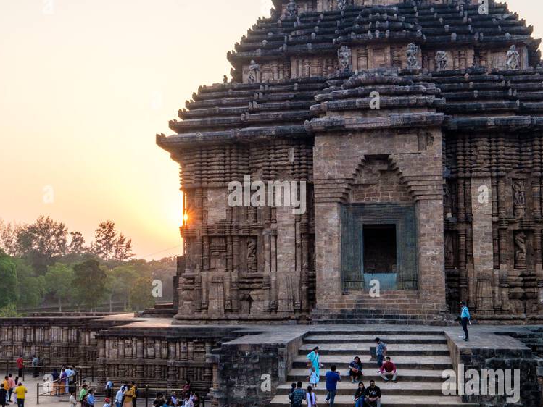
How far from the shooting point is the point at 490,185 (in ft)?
74.4

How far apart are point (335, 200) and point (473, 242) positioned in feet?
17.2

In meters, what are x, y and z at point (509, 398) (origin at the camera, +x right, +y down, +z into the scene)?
(5.59, 4.59, 14.40)

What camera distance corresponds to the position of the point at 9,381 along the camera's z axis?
69.2ft

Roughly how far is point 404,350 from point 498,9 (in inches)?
746

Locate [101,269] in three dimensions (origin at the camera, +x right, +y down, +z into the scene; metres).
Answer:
(-18.50, 7.16, 67.06)

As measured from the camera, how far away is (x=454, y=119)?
2262 cm

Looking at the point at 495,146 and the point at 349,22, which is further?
the point at 349,22

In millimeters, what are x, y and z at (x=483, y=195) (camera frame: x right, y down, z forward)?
(7730, -270, 22606)

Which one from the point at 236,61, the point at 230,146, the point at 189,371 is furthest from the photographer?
the point at 236,61

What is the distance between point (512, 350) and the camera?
14809 millimetres

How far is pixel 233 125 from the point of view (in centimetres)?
2492

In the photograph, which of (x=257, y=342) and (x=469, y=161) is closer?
(x=257, y=342)

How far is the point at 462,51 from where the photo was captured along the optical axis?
27615 millimetres

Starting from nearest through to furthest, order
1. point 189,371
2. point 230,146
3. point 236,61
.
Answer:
point 189,371 < point 230,146 < point 236,61

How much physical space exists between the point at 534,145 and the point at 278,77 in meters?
11.9

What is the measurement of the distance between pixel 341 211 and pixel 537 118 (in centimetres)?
775

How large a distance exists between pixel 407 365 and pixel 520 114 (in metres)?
11.6

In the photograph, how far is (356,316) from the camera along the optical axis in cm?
2143

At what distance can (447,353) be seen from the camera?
17208 millimetres

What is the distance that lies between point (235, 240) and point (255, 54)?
9.67m

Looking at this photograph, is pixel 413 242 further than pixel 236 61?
No

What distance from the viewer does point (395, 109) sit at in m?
22.5
